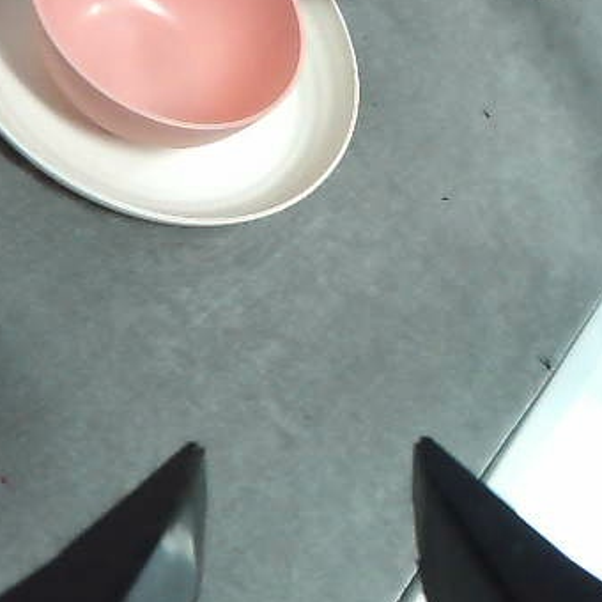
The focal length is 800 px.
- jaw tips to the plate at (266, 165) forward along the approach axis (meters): 0.290
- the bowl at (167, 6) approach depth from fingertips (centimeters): 32.7
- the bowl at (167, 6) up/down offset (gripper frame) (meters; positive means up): 0.054
